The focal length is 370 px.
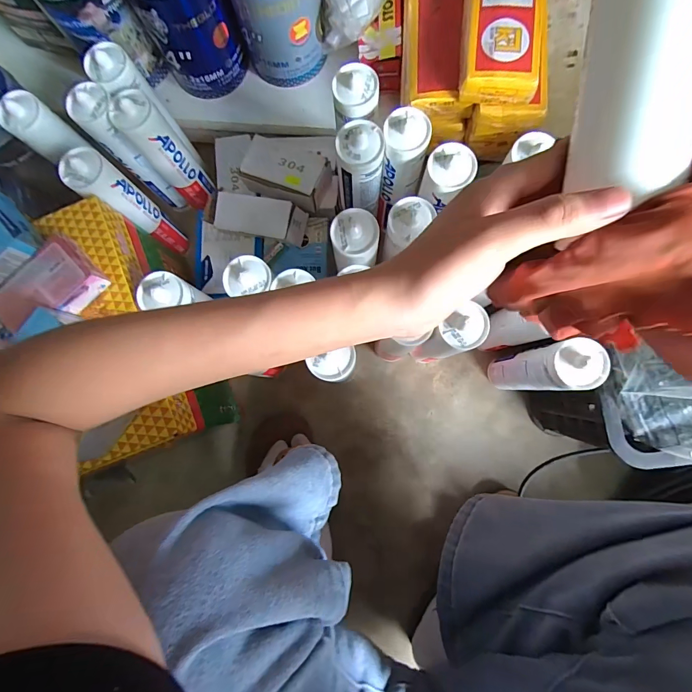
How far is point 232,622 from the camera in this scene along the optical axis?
5.88 inches

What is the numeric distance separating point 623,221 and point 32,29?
0.784m

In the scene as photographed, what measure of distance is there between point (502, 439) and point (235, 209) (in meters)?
0.487

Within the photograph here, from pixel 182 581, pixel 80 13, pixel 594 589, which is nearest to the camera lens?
pixel 182 581

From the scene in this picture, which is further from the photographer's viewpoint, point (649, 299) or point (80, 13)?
point (80, 13)

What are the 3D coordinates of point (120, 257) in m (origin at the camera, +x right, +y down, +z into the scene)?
(-0.238, -0.094, 0.392)

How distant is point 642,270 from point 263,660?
0.231 meters

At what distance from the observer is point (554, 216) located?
0.508 feet

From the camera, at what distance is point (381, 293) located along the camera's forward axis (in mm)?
181

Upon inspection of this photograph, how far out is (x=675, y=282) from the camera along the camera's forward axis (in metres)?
0.163

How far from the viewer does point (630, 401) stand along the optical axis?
1.188 feet

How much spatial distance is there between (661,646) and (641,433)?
0.656 ft

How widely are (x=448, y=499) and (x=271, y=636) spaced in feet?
1.388

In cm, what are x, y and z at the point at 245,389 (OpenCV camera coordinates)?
(-15.5, 6.7, 57.2)

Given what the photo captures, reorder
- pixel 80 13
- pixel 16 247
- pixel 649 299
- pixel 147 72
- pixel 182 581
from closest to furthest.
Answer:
pixel 182 581 → pixel 649 299 → pixel 16 247 → pixel 80 13 → pixel 147 72

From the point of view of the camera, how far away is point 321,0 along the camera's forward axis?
0.476 meters

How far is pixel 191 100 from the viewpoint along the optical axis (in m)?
0.563

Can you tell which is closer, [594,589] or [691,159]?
[691,159]

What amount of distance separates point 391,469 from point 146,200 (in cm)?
49.1

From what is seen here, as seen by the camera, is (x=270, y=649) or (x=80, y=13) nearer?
(x=270, y=649)

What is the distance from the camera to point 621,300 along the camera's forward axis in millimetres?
188

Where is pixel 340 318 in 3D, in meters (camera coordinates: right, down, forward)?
(-0.003, -0.014, 0.187)

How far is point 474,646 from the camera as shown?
383 mm
